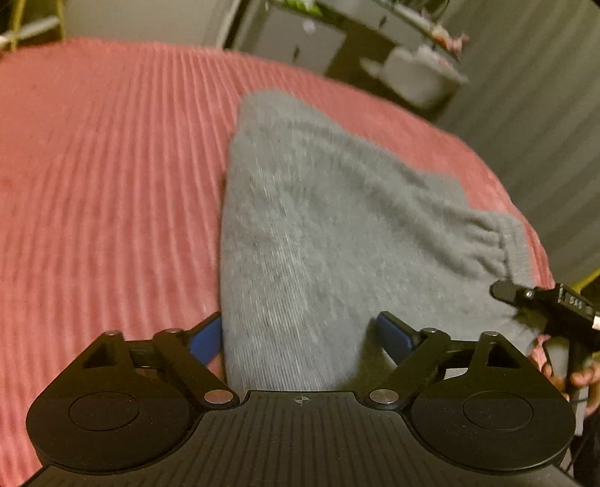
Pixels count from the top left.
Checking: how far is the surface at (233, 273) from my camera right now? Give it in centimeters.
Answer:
15.0 centimeters
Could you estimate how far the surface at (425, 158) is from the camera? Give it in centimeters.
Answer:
48.9 centimeters
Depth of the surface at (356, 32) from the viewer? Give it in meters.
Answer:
1.196 meters
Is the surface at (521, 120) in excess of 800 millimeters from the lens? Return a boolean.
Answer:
true
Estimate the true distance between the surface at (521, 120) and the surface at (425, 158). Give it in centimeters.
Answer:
125.3 centimeters
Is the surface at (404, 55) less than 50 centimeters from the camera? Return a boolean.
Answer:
false
